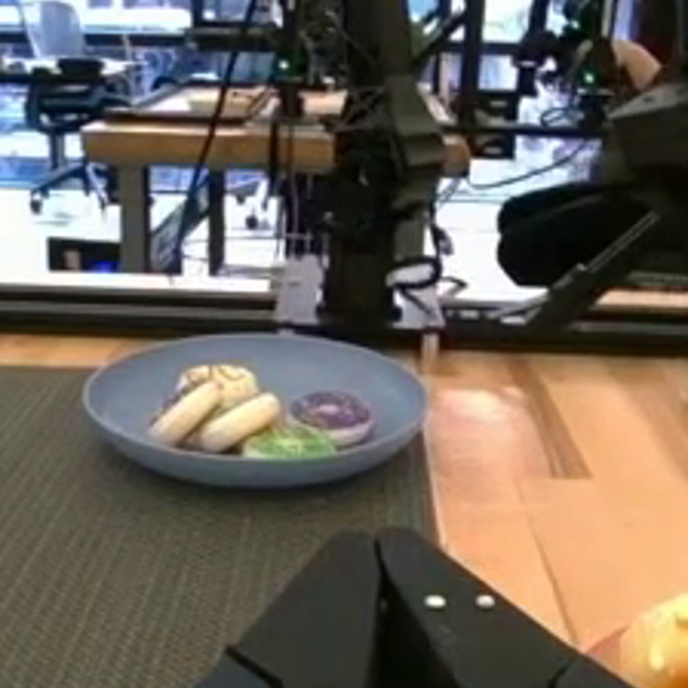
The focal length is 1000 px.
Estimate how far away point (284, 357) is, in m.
0.68
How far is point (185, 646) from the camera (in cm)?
39.9
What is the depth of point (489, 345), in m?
0.78
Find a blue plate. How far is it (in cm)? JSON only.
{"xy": [299, 363], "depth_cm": 67.5}
